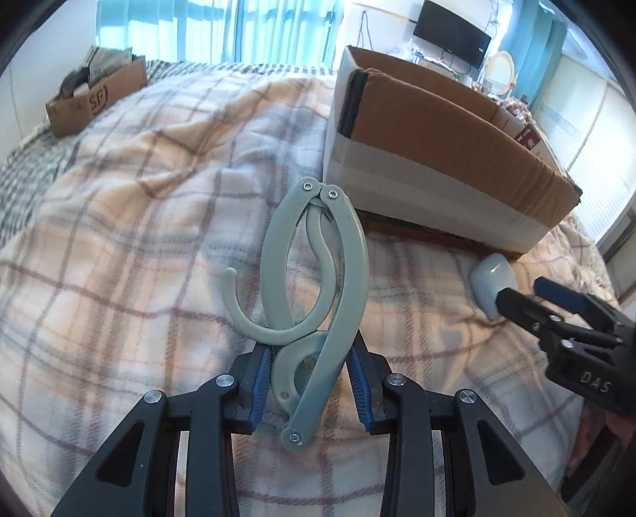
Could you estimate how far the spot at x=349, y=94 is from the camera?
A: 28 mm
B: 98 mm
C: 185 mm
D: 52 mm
B: 98 mm
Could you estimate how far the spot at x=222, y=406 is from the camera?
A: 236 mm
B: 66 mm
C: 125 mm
B: 66 mm
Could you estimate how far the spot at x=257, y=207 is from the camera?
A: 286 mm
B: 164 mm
B: 164 mm
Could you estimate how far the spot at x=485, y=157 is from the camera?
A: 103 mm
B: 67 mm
A: 103 mm
